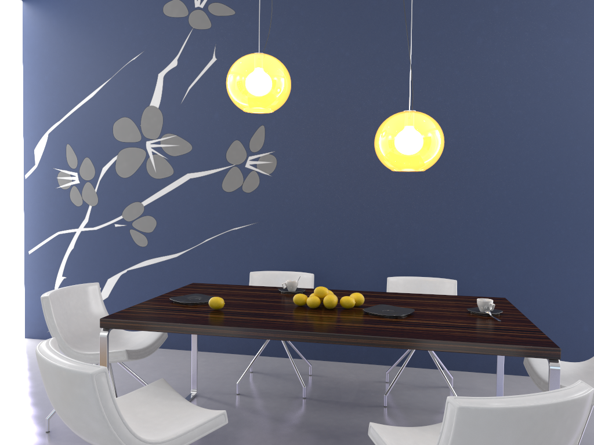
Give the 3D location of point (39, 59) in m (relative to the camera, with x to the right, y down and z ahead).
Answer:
(-2.42, -1.52, 4.82)

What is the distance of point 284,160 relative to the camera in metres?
4.39

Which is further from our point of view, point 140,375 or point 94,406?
point 140,375

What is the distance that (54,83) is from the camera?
480 cm

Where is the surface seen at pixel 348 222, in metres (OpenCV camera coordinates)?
(0.43, 0.00, 4.30)

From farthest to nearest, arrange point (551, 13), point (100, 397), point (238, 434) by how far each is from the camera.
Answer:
point (551, 13) → point (238, 434) → point (100, 397)

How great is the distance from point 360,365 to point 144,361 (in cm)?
180

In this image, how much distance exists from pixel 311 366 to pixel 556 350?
224 cm

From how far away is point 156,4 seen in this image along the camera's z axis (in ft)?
15.0

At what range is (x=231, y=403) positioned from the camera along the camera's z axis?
3436 millimetres

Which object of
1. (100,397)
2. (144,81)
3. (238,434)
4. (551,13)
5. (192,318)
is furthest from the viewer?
(144,81)

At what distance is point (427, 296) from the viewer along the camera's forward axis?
315 cm

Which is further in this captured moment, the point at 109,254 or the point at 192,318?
the point at 109,254

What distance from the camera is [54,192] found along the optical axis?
4.84 m

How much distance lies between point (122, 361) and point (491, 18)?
3.62m

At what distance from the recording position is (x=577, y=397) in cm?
150

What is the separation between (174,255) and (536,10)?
358cm

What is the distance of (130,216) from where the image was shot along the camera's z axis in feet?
15.4

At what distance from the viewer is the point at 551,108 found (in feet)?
13.0

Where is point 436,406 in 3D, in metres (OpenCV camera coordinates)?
(0.93, 1.23, 3.44)

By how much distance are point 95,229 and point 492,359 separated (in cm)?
364

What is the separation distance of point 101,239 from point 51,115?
1.26m

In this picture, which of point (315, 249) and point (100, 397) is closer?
point (100, 397)
